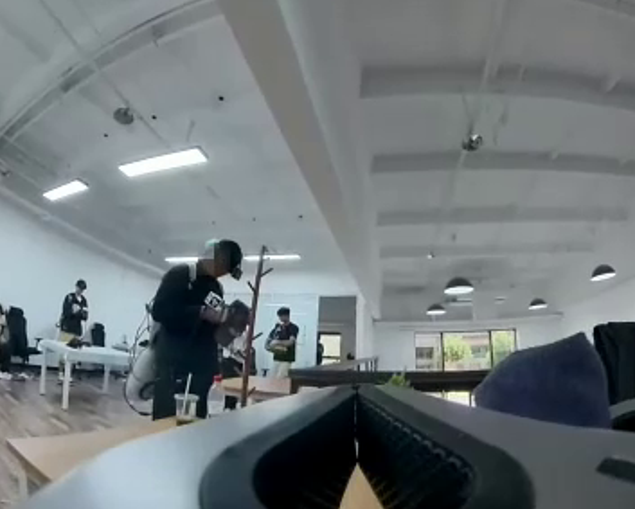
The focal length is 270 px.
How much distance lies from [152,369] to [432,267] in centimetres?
564.6

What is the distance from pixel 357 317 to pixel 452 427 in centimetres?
573.8

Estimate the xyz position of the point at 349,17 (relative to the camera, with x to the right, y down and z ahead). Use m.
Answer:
(0.218, -2.004, 1.855)

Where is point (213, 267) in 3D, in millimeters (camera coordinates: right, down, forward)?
(-652, 78, 1671)

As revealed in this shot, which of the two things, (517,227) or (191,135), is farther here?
(517,227)

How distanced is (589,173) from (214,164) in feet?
18.60

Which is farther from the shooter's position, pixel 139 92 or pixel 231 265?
pixel 139 92

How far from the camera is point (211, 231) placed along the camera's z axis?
5.83 meters

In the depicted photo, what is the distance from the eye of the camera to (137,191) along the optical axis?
4.41 meters

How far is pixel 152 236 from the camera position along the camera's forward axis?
19.605 feet

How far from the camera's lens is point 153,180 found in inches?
163.31

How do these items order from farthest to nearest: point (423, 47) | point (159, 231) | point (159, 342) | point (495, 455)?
point (159, 231) > point (423, 47) > point (159, 342) > point (495, 455)

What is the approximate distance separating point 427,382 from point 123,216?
620.7 centimetres

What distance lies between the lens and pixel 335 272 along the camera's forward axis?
19.770ft

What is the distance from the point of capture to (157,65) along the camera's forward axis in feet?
7.48

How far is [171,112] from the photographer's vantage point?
291.1 centimetres

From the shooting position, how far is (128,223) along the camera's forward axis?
17.707ft

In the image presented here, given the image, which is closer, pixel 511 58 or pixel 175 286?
pixel 175 286

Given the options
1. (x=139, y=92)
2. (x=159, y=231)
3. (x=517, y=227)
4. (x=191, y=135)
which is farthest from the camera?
(x=159, y=231)

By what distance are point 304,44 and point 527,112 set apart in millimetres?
2970

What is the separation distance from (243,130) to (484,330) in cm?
609.2

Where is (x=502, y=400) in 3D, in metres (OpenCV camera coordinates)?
(0.100, 0.082, 0.119)

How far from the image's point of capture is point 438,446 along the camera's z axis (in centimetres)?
5.8
